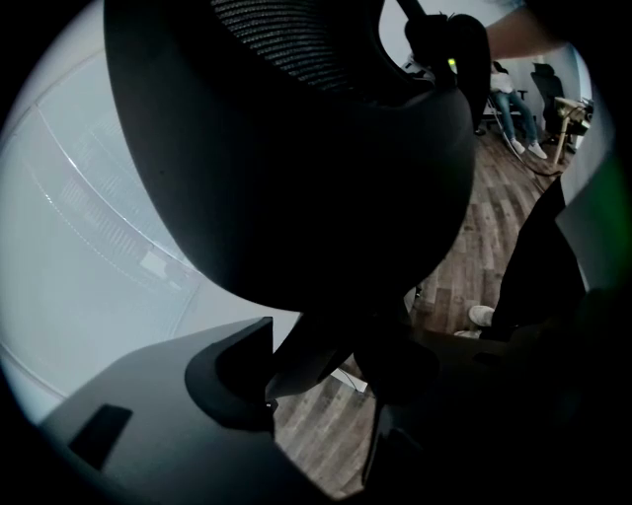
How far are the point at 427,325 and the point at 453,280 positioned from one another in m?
0.377

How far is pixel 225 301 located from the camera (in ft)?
2.090

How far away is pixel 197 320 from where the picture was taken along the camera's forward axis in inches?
22.22

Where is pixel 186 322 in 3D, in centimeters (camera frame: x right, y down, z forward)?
(-61.4, 34.1, 53.3)

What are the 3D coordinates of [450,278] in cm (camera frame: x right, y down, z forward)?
(95.4, 20.1, 83.1)

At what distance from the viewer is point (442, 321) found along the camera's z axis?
0.727 metres

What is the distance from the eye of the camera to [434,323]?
0.746 meters

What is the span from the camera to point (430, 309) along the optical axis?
0.804 m

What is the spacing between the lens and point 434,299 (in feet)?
2.687

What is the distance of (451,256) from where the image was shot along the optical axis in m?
0.892

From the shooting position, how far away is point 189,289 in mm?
552

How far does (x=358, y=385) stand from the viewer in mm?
731

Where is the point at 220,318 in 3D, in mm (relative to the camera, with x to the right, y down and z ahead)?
(-457, 327, 609)
